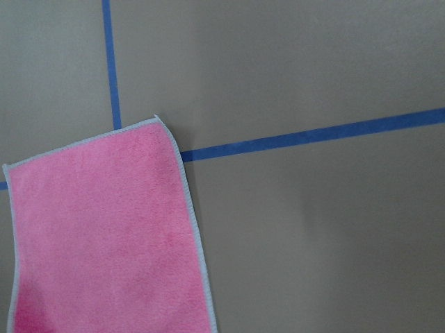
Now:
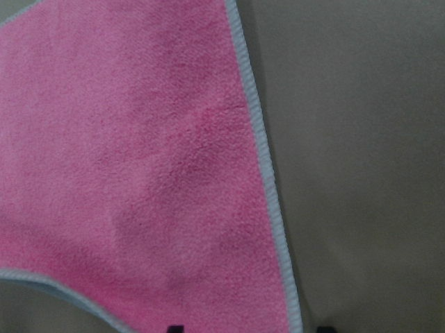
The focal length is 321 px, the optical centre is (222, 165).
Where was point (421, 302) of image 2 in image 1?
out of view
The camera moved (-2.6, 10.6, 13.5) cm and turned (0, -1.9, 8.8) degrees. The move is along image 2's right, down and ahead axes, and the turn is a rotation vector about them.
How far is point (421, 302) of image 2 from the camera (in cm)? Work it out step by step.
In image 1: out of view, so can't triangulate
Depth ≈ 13.2 cm
